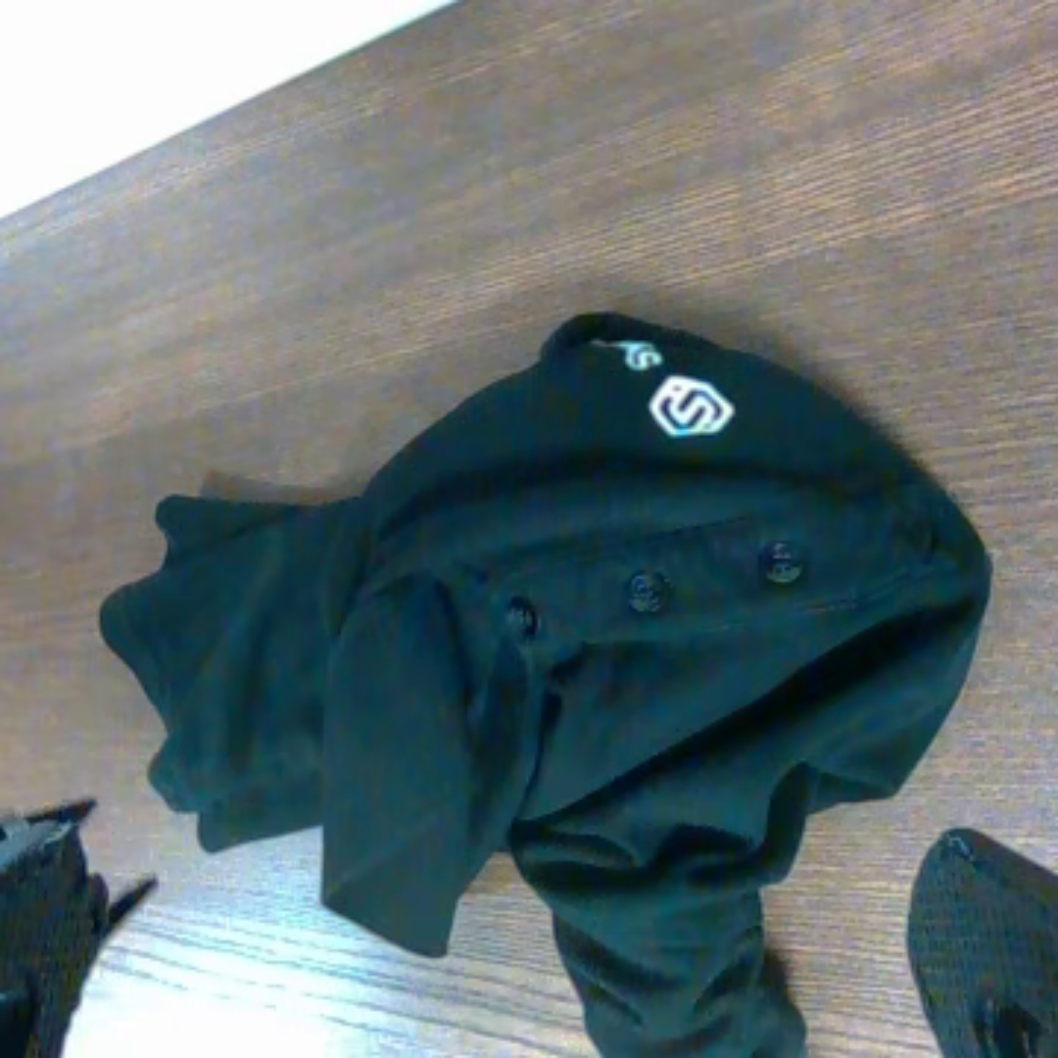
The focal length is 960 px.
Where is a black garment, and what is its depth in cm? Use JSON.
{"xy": [592, 650], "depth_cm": 30.3}
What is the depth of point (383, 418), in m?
0.402
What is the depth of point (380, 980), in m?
0.384
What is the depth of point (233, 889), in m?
0.428
